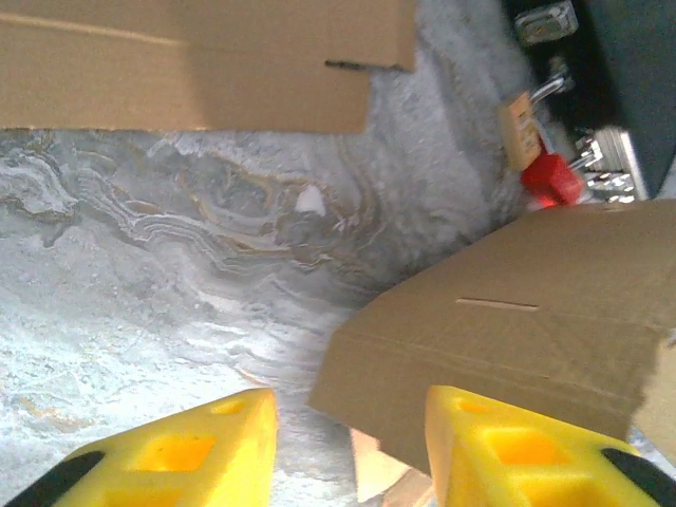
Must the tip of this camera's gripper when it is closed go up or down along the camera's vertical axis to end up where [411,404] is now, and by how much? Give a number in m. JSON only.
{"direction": "down", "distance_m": 0.031}

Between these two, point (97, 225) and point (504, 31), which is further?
point (504, 31)

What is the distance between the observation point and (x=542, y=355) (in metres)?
0.153

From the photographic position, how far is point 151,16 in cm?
17.6

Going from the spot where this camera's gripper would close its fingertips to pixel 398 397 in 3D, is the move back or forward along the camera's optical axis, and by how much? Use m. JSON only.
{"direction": "forward", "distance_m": 0.095}

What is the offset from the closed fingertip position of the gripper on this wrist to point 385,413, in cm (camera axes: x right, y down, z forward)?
(1.8, 3.9, 9.9)

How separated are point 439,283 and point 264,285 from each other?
10.5 centimetres

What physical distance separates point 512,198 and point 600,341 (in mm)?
263

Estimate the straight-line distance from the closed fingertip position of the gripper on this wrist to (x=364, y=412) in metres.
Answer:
0.119

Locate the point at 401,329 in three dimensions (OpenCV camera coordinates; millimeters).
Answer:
(30, 39, 214)

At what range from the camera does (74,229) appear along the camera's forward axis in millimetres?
181

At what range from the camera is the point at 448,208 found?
0.331 m

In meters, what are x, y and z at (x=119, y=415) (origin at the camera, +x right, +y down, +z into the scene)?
(-0.112, 0.081, 0.206)

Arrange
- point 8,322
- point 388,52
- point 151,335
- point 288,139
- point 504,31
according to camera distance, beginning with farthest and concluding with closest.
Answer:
point 504,31 → point 388,52 → point 288,139 → point 151,335 → point 8,322

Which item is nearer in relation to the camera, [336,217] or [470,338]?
[470,338]

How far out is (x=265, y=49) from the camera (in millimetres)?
211

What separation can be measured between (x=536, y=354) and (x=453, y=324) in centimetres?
4.5

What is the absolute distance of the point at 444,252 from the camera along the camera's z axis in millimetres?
338

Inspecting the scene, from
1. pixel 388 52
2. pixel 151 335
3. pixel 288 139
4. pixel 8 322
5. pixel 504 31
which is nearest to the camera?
pixel 8 322

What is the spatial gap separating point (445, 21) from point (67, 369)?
12.41 inches

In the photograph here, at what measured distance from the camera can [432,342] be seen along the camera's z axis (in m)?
0.192

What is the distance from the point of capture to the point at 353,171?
268 millimetres

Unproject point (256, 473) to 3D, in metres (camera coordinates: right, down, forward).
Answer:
(-0.016, 0.041, 0.077)

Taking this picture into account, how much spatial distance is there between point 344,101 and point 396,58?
4.9 cm

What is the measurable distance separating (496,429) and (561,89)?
0.365 meters

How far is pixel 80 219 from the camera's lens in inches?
7.16

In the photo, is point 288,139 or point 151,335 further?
point 288,139
